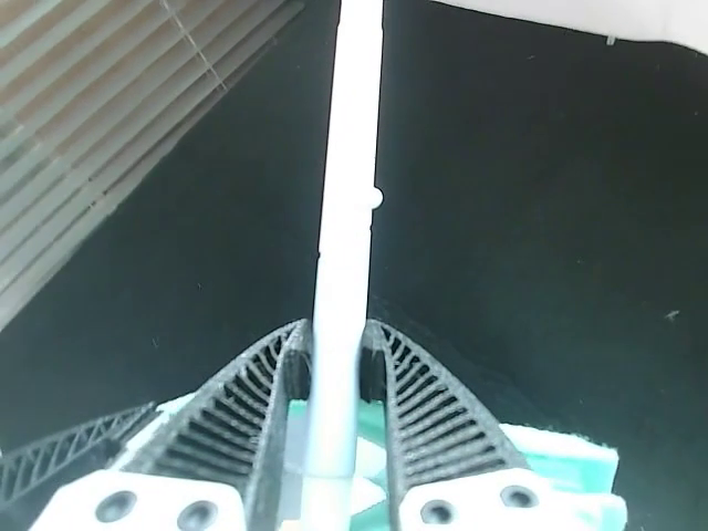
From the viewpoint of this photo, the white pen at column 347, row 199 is 0.146 metres away.
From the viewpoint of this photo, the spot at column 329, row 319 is 0.137 metres away.
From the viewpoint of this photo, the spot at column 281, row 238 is 0.451 metres away.
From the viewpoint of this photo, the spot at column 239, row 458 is 0.090 metres away.
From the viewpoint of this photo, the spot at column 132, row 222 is 0.534 metres away.
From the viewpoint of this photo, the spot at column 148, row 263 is 0.494 metres away.
